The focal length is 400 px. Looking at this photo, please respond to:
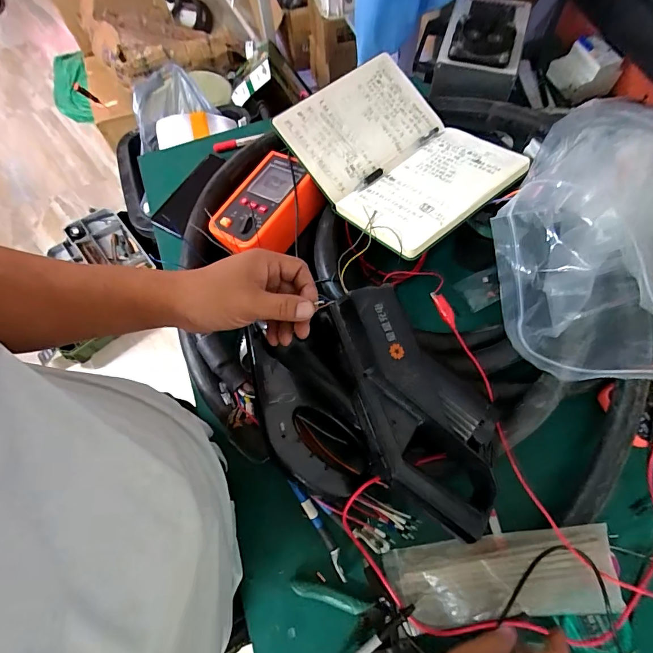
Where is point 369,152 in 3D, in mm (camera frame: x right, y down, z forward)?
(58, -237, 540)

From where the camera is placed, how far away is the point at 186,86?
111.9cm

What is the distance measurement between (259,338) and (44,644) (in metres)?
0.313

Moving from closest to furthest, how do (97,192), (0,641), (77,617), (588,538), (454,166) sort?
(0,641), (77,617), (588,538), (454,166), (97,192)

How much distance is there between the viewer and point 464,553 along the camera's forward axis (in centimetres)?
41.3

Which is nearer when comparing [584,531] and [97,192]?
[584,531]

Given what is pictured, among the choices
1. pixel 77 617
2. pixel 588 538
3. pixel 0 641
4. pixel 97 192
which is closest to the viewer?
pixel 0 641

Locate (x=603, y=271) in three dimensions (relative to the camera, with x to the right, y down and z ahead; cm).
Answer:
(28.9, -5.7, 41.3)

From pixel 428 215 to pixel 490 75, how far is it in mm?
293

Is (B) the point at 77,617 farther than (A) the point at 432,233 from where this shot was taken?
No

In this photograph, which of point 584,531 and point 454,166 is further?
point 454,166

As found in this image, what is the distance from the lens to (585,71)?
0.656 meters

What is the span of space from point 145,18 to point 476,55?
1714 mm

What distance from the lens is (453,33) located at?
0.601 meters

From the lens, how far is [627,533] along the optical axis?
434 mm

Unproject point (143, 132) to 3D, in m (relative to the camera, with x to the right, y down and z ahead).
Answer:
(-0.507, -0.535, 1.096)

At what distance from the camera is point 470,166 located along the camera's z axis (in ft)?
1.700

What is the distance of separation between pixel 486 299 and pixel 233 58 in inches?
55.53

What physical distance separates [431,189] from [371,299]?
0.199 meters

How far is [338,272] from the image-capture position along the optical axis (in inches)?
19.22

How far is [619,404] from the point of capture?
445mm

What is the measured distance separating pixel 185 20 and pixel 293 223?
2.341 meters

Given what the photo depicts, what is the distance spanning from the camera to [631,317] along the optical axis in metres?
0.450
